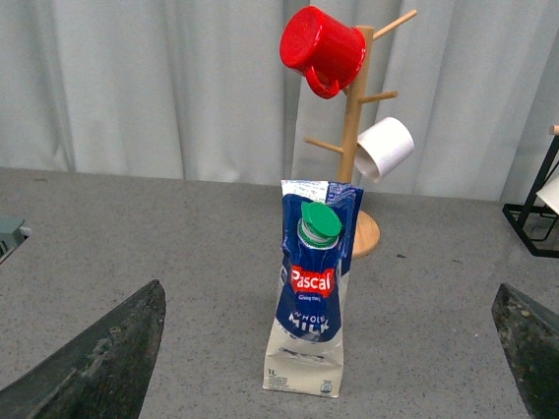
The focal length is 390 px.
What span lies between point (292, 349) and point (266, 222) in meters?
0.315

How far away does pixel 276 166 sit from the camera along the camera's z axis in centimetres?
69.5

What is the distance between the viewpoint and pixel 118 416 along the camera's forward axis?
7.8cm

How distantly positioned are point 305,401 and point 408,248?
299 mm

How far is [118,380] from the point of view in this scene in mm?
76

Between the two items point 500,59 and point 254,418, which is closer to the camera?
point 254,418

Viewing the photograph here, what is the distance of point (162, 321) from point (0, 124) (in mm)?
770

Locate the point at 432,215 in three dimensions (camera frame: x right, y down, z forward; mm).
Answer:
(259, 11, 656)

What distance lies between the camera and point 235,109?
2.138 feet

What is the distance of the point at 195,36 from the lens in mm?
607

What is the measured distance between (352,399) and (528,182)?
0.561 meters

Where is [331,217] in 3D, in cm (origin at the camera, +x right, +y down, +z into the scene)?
(3.8, 0.6, 28.4)

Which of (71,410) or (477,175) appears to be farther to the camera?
(477,175)

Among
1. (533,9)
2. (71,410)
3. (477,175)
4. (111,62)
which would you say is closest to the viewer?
(71,410)

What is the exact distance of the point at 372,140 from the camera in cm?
51.5

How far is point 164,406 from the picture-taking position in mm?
353

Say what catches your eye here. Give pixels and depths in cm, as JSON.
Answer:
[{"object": "milk", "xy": [310, 291], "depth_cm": 27.7}, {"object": "red mug", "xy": [320, 50], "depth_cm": 40.3}]

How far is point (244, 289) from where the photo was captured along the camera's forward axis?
48.8 centimetres
